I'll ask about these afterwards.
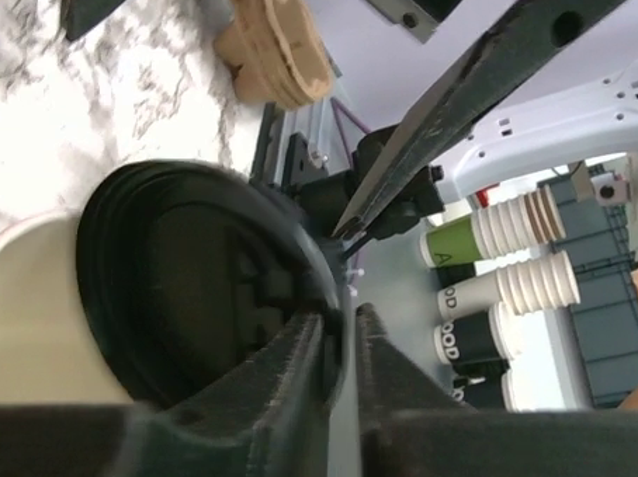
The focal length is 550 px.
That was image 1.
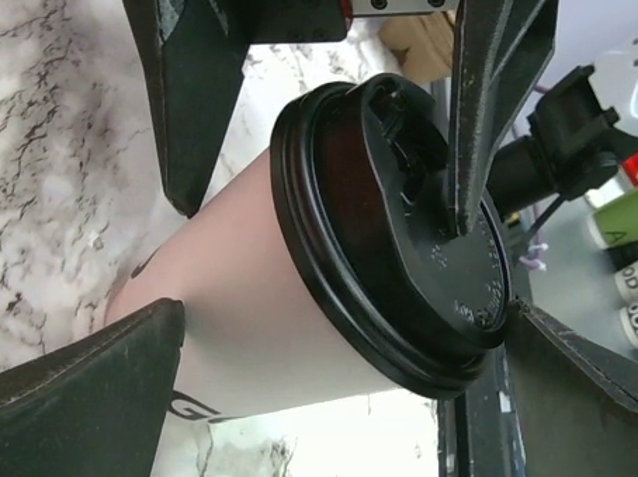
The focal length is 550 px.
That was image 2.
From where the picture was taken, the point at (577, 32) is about 69 cm away.
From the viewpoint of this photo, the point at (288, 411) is 24 cm away.
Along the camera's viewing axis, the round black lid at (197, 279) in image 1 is 17 cm out.
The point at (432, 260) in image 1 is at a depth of 91 cm.
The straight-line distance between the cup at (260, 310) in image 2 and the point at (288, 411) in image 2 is 12 cm.
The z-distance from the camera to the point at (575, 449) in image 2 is 9 cm.
